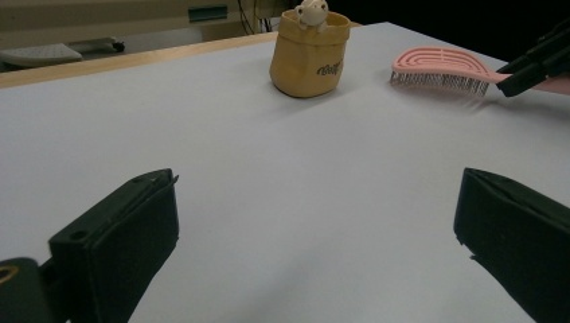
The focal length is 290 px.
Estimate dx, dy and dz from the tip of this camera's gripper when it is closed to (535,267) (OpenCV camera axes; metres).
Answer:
(0.046, 0.017, -0.047)

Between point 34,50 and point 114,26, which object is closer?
point 114,26

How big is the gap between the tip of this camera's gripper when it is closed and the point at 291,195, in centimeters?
10.1

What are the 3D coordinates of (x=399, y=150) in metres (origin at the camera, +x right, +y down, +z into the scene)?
(0.108, -0.010, 0.270)

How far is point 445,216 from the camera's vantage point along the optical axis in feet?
0.691

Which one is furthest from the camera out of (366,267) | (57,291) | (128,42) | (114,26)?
(128,42)

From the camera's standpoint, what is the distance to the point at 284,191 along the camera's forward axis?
0.214 metres

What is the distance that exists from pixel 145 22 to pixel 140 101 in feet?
4.012

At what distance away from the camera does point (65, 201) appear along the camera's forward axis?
0.615 feet

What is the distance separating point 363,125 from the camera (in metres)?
0.298

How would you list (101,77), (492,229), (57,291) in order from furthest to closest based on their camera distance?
(101,77), (492,229), (57,291)

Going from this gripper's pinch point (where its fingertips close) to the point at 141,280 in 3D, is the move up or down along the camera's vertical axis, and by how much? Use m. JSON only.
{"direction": "down", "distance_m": 0.023}

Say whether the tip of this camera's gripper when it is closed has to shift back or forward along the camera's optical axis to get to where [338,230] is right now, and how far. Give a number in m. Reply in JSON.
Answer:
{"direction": "forward", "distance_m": 0.078}

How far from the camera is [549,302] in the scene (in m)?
0.063

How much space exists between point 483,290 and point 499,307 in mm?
10

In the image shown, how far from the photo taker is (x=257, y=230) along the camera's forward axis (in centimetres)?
18.5

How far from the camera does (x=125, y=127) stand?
0.257m

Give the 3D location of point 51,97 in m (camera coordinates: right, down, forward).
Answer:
(-0.228, -0.062, 0.283)

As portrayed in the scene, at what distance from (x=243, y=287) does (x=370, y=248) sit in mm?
81

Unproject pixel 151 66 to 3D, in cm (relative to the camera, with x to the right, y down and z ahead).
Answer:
(-16.5, -11.8, 36.1)

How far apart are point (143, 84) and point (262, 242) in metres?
0.245

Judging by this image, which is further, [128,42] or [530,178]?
[128,42]

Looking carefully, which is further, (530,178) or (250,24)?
(250,24)

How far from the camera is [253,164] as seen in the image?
0.234m

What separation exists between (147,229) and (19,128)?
0.837 ft

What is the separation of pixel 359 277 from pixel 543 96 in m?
0.436

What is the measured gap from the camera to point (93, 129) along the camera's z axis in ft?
0.818
